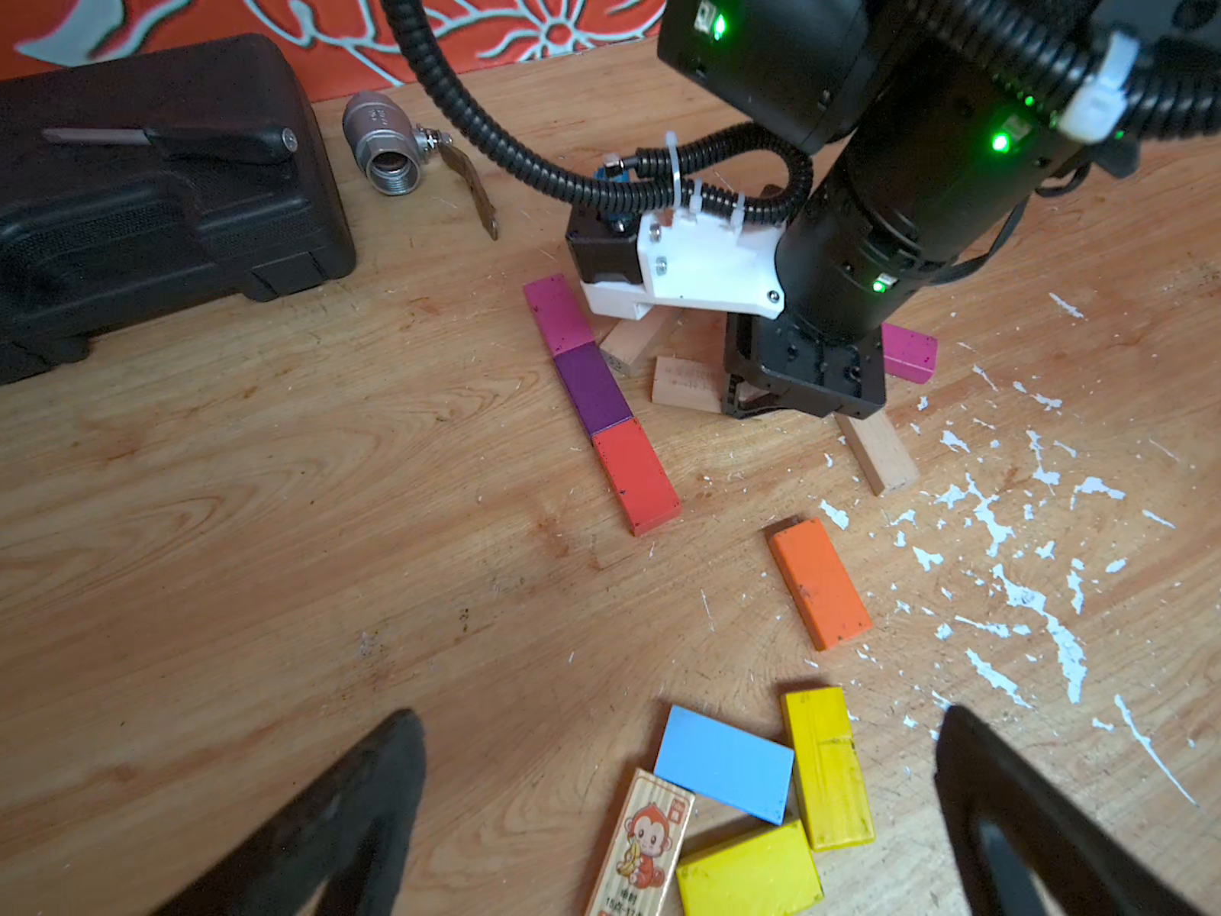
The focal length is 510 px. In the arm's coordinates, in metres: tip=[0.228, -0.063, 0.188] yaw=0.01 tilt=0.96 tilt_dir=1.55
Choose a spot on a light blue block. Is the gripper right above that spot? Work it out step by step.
Light blue block: at (723, 762)
Spot straight below the gripper: (664, 736)
Error right in the image ≈ 0.027 m
Error up in the image ≈ -0.010 m
Image right, in the arm's axes = (cos(yaw), sin(yaw)) = (cos(0.01), sin(0.01)) = (1.000, 0.010)
Image up, in the arm's axes = (-sin(yaw), cos(yaw)) = (-0.010, 1.000)
Move = error right × image right + error up × image up = 0.027 × (1.000, 0.010) + (-0.010) × (-0.010, 1.000) = (0.027, -0.010) m
Target = tip + move = (0.228, -0.063) + (0.027, -0.010) = (0.255, -0.073) m
Distance to move = √(0.027² + (-0.010)²) = 0.029 m
Lined up (within 0.02 m)? 0.029 ≥ 0.02, so no
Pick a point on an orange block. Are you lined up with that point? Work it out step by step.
Orange block: at (819, 582)
Spot straight below the gripper: (664, 736)
Error right in the image ≈ 0.081 m
Error up in the image ≈ 0.067 m
Image right, in the arm's axes = (cos(yaw), sin(yaw)) = (cos(0.01), sin(0.01)) = (1.000, 0.010)
Image up, in the arm's axes = (-sin(yaw), cos(yaw)) = (-0.010, 1.000)
Move = error right × image right + error up × image up = 0.081 × (1.000, 0.010) + 0.067 × (-0.010, 1.000) = (0.080, 0.068) m
Target = tip + move = (0.228, -0.063) + (0.080, 0.068) = (0.308, 0.005) m
Distance to move = √(0.080² + 0.068²) = 0.105 m
Lined up (within 0.02 m)? 0.105 ≥ 0.02, so no
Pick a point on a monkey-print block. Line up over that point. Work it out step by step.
Monkey-print block: at (642, 844)
Spot straight below the gripper: (664, 736)
Error right in the image ≈ -0.009 m
Error up in the image ≈ -0.039 m
Image right, in the arm's axes = (cos(yaw), sin(yaw)) = (cos(0.01), sin(0.01)) = (1.000, 0.010)
Image up, in the arm's axes = (-sin(yaw), cos(yaw)) = (-0.010, 1.000)
Move = error right × image right + error up × image up = -0.009 × (1.000, 0.010) + (-0.039) × (-0.010, 1.000) = (-0.009, -0.039) m
Target = tip + move = (0.228, -0.063) + (-0.009, -0.039) = (0.219, -0.102) m
Distance to move = √((-0.009)² + (-0.039)²) = 0.040 m
Already lined up (within 0.02 m)? 0.040 ≥ 0.02, so no
